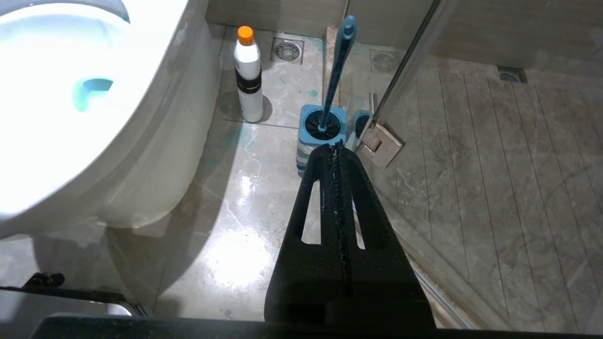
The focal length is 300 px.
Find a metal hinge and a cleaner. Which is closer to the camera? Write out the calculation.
Metal hinge: at (381, 144), depth: about 49.6 cm
Cleaner: at (248, 76), depth: about 68.1 cm
Depths: 49.6 < 68.1
Closer to the camera: metal hinge
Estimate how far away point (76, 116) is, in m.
0.564
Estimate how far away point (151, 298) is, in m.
0.646
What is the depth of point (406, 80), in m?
0.379
